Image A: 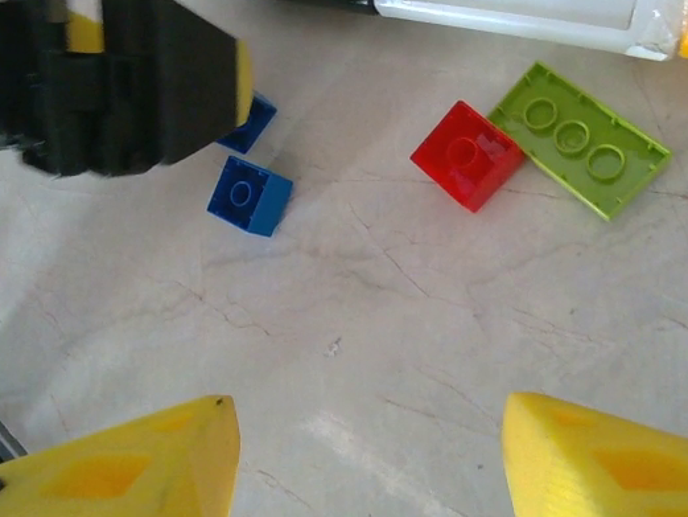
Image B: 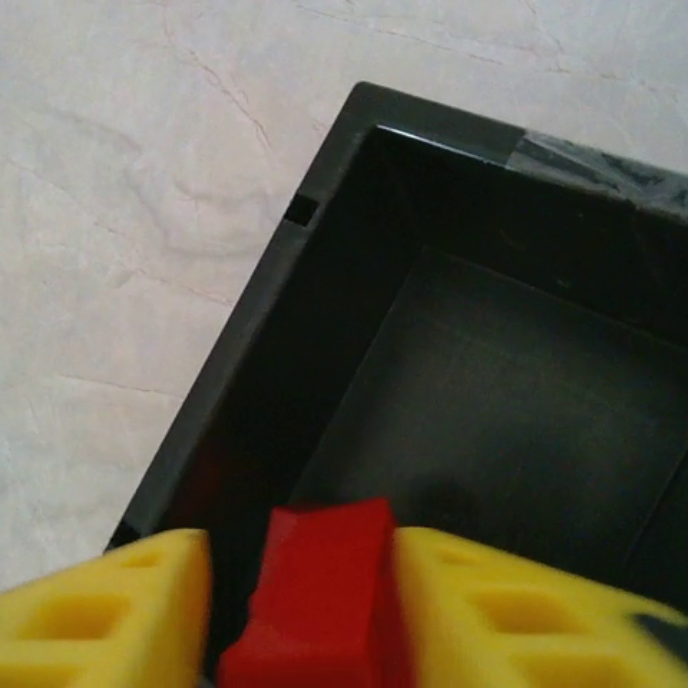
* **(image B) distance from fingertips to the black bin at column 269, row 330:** 0.058 m
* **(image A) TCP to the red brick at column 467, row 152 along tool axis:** 0.132 m
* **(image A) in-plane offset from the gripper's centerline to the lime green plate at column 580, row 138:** right 0.083 m, then up 0.014 m
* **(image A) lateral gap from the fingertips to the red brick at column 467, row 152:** right 0.041 m
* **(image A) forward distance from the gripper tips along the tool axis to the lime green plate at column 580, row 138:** 0.127 m
